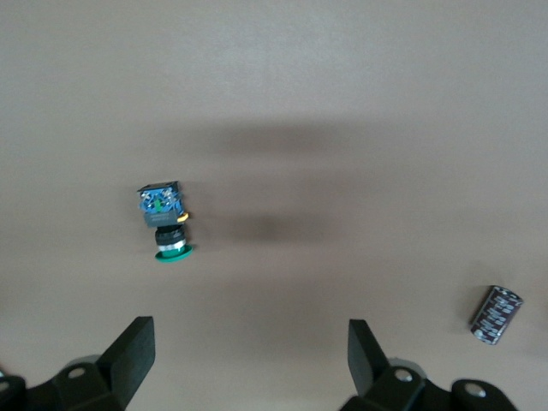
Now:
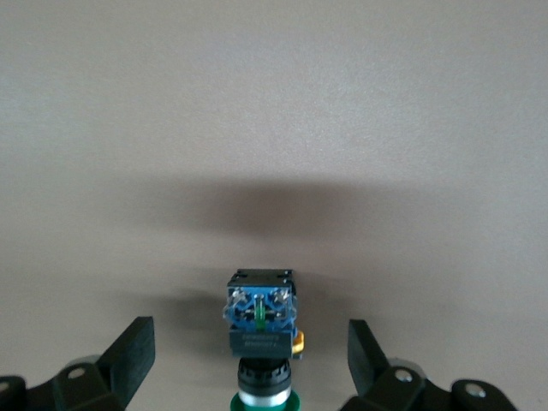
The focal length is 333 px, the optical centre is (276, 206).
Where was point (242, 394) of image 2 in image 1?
[159, 246]
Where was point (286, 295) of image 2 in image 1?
[169, 192]
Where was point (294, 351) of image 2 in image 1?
[179, 220]
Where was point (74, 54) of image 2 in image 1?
[22, 72]
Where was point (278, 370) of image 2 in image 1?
[174, 231]
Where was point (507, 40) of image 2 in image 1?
[263, 36]
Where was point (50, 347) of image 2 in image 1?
[53, 244]
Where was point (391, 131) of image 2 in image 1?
[212, 95]
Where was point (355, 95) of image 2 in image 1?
[188, 77]
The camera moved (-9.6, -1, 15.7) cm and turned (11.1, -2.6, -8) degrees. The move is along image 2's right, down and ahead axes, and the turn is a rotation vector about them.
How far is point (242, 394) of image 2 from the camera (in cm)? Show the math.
Same point in image 1: (159, 246)
Lens distortion: small
Corrected for the turn = (159, 246) rotated by (-11.1, 2.6, 8) degrees = (163, 296)
Parallax in y = 296 - 394 = -98 px
Pixels from centre = 296 - 206 = 90 px
Depth = (focal length * move down - pixels from centre * move ahead) / parallax = (333 * (-1) - 90 * 15.7) / (-98) = (-333 - 1413) / (-98) = -1746 / (-98) = 17.8 cm
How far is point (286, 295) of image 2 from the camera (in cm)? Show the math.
Same point in image 1: (169, 192)
Lens distortion: small
Corrected for the turn = (169, 192) rotated by (-11.1, 2.6, 8) degrees = (183, 243)
Parallax in x = 183 - 286 = -103 px
Pixels from centre = 183 - 276 = -93 px
Depth = (focal length * move right - pixels from centre * move ahead) / parallax = (333 * (-9.6) - (-93) * 15.7) / (-103) = (-3196.8 - (-1460.1)) / (-103) = -1736.7 / (-103) = 16.9 cm
